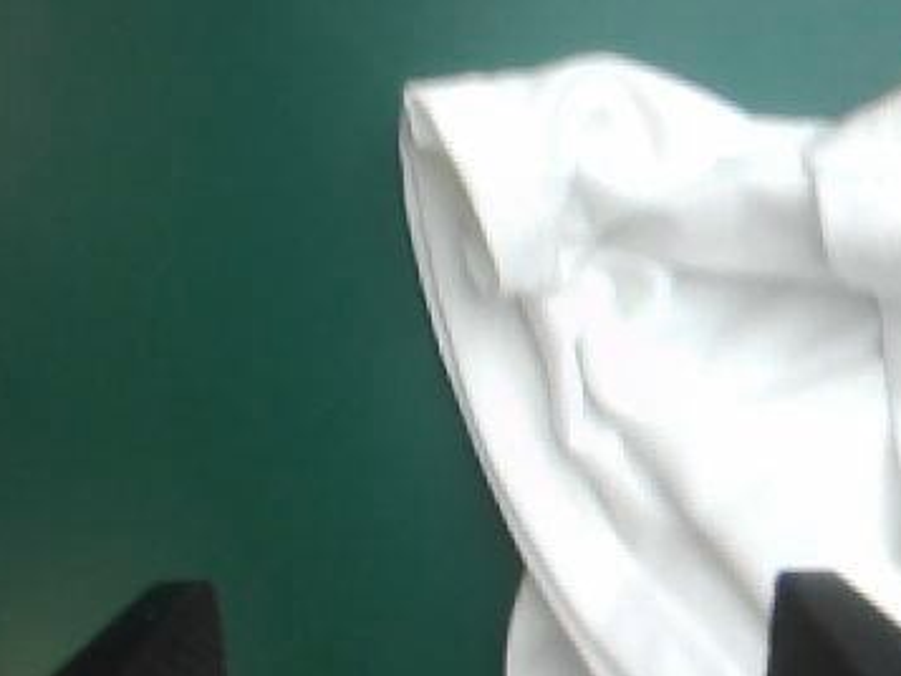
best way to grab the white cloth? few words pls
Pinch a raised fold, lift gently
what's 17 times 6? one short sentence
17 times 6 is 102.
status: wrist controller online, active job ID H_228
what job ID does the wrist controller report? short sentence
The active job ID is H_228.
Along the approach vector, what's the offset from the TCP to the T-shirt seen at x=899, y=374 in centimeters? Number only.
19
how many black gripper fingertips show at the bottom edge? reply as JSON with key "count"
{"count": 2}
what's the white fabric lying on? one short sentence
The white fabric is lying on a green surface.
